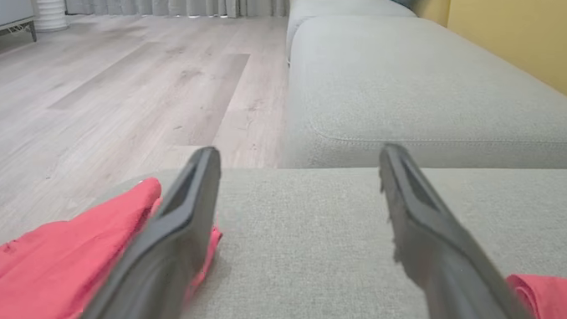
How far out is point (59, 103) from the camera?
1.708m

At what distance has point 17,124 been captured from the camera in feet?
5.000

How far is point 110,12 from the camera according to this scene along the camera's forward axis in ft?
12.147

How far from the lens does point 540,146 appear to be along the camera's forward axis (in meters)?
0.635

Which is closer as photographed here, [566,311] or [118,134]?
[566,311]

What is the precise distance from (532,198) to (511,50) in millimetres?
821

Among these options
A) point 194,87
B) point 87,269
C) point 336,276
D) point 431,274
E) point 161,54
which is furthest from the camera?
point 161,54

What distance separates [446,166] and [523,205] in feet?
0.785

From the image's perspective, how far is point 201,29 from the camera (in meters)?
3.070

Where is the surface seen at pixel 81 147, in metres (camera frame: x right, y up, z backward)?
(-0.660, 0.040, -1.354)

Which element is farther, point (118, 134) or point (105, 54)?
point (105, 54)

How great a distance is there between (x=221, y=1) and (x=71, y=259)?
3.678m

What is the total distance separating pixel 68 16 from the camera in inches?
145.20

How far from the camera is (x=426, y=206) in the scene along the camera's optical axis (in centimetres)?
8.4

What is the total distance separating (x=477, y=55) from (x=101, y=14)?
3.607 metres

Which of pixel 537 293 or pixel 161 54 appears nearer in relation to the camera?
pixel 537 293

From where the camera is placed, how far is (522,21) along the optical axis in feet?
3.356

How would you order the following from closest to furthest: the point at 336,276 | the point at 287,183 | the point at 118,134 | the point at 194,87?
the point at 336,276
the point at 287,183
the point at 118,134
the point at 194,87

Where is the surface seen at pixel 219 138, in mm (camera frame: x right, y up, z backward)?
(-219, 74, -1416)

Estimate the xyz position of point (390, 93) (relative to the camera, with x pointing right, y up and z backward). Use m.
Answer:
(0.199, 0.123, -0.743)

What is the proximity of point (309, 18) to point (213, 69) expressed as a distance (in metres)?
0.732

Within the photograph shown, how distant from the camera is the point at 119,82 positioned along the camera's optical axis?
1.949 metres
